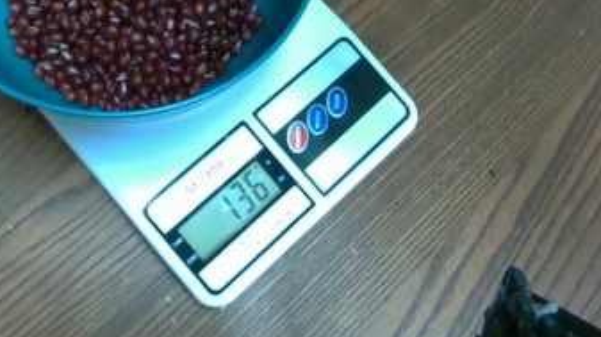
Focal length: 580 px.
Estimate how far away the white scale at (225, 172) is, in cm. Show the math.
Actual size ≈ 15.2 cm
Edge pixels: (128, 214), (353, 30)
Size in the image = √((353 − 128)² + (214 − 30)²) = 291 px
Depth = focal length × actual size / size in the image = 580 × 15.2 / 291 = 30.3 cm
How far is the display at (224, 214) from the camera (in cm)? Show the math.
Actual size ≈ 5.2 cm
Edge pixels: (189, 245), (270, 175)
Size in the image = √((270 − 189)² + (245 − 175)²) = 107 px
Depth = focal length × actual size / size in the image = 580 × 5.2 / 107 = 28.2 cm
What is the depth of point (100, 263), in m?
0.290
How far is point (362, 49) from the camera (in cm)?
31.0
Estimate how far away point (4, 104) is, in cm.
31.0
